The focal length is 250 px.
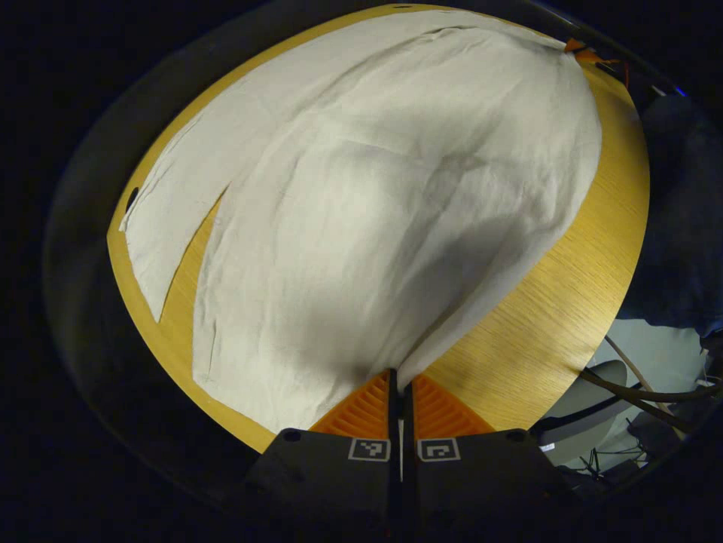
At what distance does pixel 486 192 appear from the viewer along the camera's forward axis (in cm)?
13.1

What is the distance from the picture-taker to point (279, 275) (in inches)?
6.67

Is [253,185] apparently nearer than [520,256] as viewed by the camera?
No

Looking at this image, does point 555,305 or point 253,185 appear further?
point 253,185

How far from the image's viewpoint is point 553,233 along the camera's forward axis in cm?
12.2

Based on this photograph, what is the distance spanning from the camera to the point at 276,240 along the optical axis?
0.560ft

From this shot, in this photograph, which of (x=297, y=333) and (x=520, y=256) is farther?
(x=297, y=333)

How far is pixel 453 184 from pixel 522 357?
0.477ft

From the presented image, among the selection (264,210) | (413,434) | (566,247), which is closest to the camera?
(413,434)

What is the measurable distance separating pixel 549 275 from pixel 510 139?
11.7 cm

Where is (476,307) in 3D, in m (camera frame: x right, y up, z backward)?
(0.071, -0.026, -0.137)

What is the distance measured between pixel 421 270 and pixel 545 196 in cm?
10.6

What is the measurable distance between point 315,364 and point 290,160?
0.584ft

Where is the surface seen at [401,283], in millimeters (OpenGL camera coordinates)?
(25, -9, -150)

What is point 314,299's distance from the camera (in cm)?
16.3

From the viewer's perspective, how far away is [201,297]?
0.190 meters

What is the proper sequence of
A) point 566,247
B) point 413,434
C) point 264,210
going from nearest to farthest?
1. point 413,434
2. point 566,247
3. point 264,210

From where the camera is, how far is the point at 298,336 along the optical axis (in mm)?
167

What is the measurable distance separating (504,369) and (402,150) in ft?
0.630

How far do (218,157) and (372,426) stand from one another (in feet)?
0.922

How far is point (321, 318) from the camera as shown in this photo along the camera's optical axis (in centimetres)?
16.2

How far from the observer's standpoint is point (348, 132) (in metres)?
0.159

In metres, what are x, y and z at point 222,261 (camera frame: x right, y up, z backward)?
(-0.121, 0.010, -0.183)
